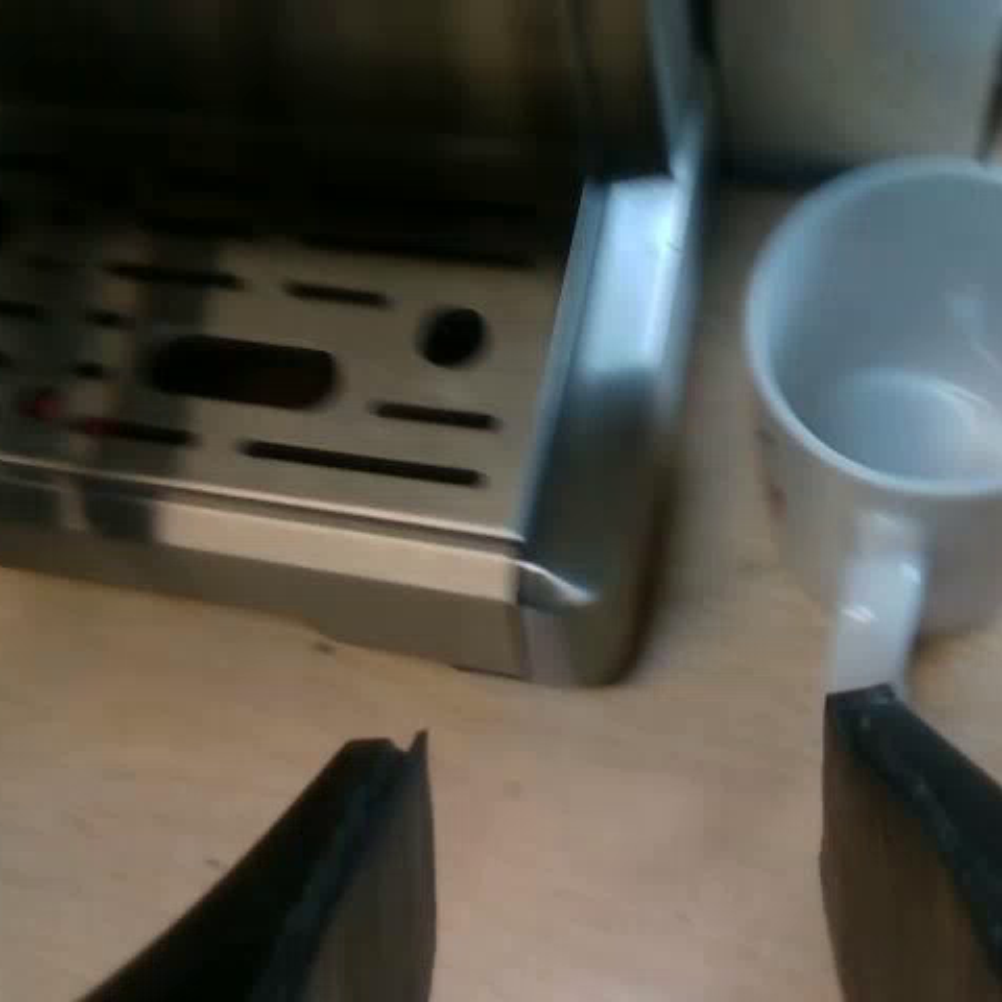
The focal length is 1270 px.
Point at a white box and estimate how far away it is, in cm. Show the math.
Pixel: (850, 74)
Endpoints: (719, 94), (992, 94)
Span in the image = 992 - 719 = 273 px
Real span ~ 7.7 cm
Depth = focal length * real span / span in the image = 1270 * 7.7 / 273 = 35.8 cm
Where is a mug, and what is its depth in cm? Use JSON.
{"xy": [938, 355], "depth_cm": 35.4}
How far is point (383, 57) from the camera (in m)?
0.330
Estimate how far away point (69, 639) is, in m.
0.383
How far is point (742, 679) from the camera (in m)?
0.350
